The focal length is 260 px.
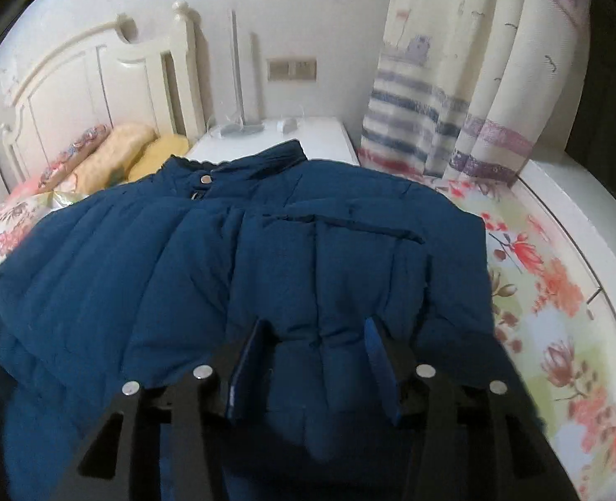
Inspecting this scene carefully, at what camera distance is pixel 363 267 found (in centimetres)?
13.7

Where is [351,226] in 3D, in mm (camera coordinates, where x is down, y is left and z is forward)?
(-16, -28, 162)

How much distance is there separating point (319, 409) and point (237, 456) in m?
0.041

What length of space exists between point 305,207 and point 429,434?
16.0 cm

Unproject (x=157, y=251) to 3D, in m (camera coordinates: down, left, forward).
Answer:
(0.000, 0.106, 0.158)

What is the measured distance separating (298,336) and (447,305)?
8.7 cm

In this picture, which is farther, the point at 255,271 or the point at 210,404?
the point at 255,271

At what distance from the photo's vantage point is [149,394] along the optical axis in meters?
0.063

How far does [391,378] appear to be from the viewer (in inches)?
2.87

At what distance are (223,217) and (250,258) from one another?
50 millimetres

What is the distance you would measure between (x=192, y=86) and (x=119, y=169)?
15.76 inches

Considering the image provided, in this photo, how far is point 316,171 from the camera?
0.261 meters

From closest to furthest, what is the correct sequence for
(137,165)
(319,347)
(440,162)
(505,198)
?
(319,347) < (505,198) < (440,162) < (137,165)

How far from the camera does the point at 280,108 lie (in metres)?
0.870

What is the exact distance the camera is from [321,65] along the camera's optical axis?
0.745 metres

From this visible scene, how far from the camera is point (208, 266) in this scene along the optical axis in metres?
0.148

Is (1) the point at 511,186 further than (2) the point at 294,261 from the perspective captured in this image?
Yes

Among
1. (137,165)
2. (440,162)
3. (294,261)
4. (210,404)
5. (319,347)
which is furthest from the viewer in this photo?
(137,165)

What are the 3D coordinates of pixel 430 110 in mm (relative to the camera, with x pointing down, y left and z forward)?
(-358, -307, 525)

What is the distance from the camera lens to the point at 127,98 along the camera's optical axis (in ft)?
2.342

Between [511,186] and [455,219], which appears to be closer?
[455,219]

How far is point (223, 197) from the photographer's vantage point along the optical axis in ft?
0.754

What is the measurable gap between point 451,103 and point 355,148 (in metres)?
0.535
